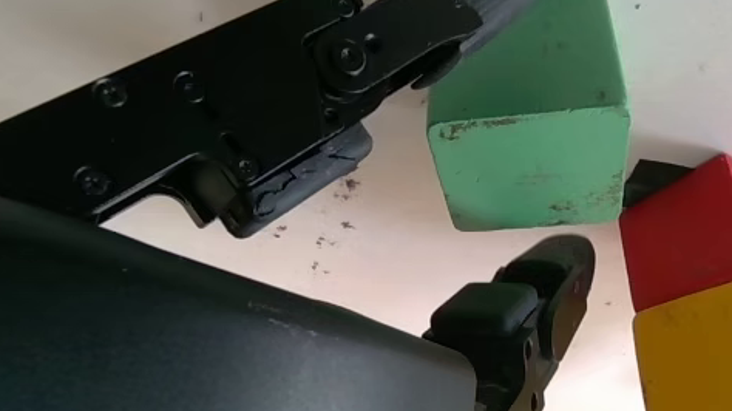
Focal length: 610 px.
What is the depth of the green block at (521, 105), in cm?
14.1
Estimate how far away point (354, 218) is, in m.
0.264
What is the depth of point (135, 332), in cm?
5.5
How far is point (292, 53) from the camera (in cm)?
9.0
